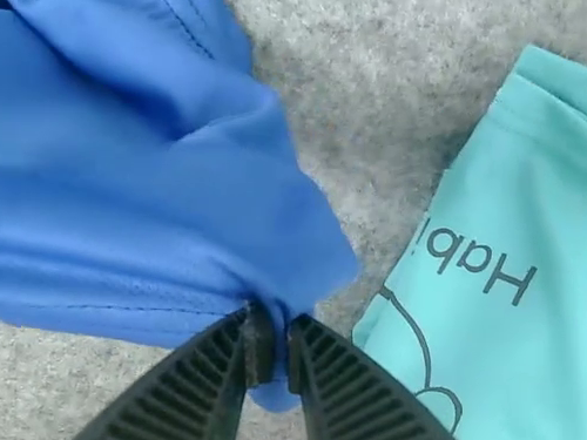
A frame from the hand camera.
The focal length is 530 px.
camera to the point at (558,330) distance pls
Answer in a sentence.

The z-distance from the camera to the point at (558,330) is 0.219 metres.

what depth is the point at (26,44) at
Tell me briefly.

The depth at the point at (26,44) is 0.193 metres.

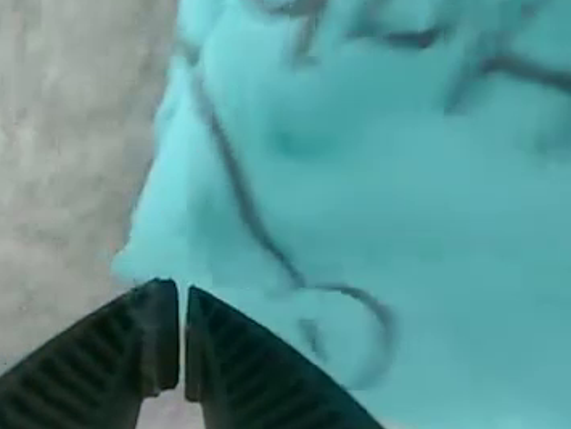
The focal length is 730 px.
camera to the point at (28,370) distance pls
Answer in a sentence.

The z-distance from the camera to the point at (28,370) is 0.102 metres.

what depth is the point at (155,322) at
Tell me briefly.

The depth at the point at (155,322) is 0.118 metres.

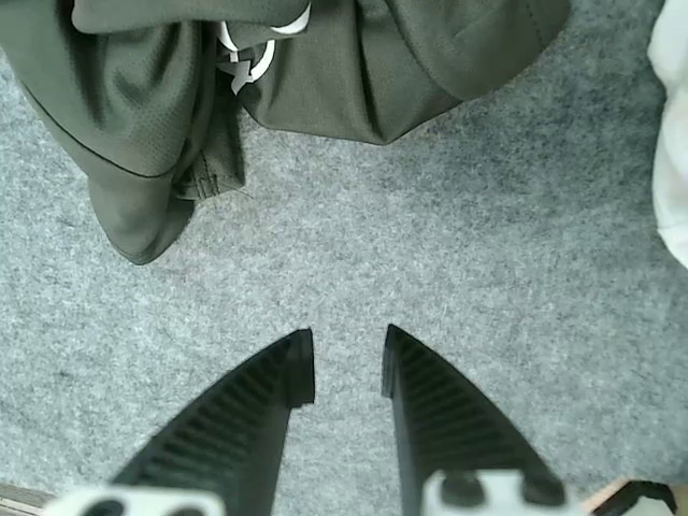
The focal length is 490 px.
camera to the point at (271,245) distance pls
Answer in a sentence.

The z-distance from the camera to the point at (271,245) is 0.225 metres.

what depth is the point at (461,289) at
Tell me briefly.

The depth at the point at (461,289) is 0.228 metres.

